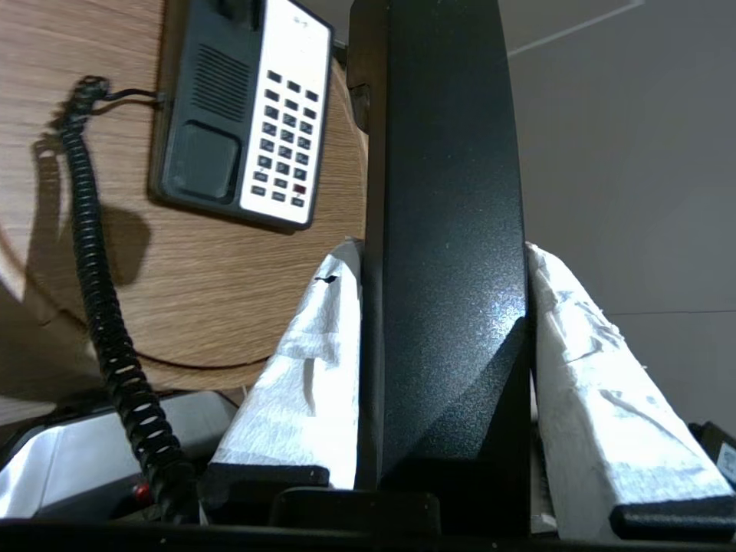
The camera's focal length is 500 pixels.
the surface at 73,140 to the surface at 229,58 straight line: 14.5 centimeters
pixel of the phone handset: 444,230
camera range to the surface at 87,153: 34.8 centimeters
